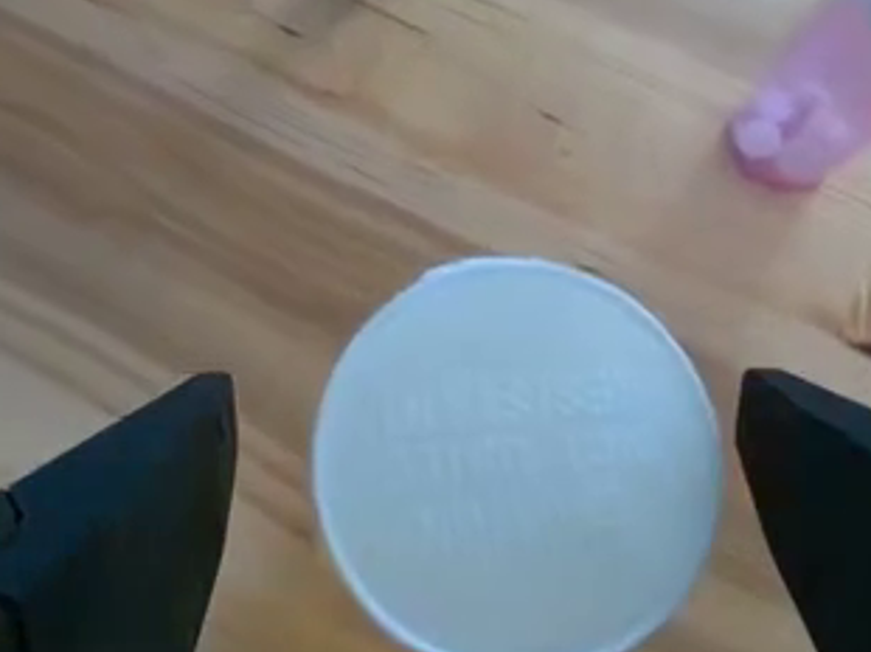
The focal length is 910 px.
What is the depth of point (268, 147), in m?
0.186
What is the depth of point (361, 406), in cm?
9.6
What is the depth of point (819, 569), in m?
0.088
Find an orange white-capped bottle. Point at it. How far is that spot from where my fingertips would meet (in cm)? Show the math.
Where the fingertips would meet: pixel (497, 408), depth ≈ 10.9 cm
Orange white-capped bottle: pixel (518, 465), depth ≈ 9.4 cm
Ahead = object depth − fingertip depth = 9.4 − 10.9 = -1.5 cm
Right of the fingertips ≈ 0.1 cm
Down from the fingertips ≈ 0.3 cm
Total distance = √(ahead² + right² + down²) = √((-1.5)² + 0.1² + 0.3²) = 1.5 cm
